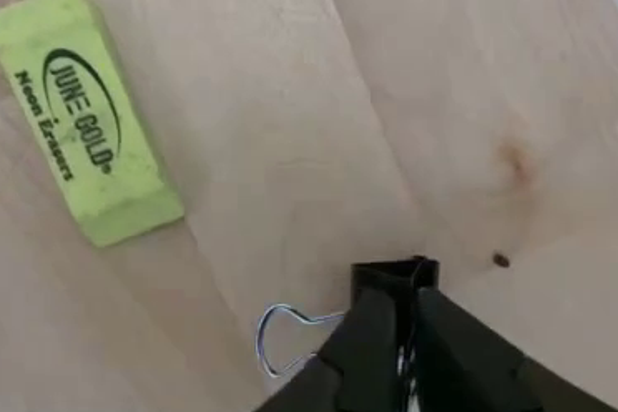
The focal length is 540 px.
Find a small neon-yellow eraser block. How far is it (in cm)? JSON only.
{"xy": [47, 34], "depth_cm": 10.4}
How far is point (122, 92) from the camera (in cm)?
10.4
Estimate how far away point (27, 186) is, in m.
0.11
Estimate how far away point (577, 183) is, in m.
0.12
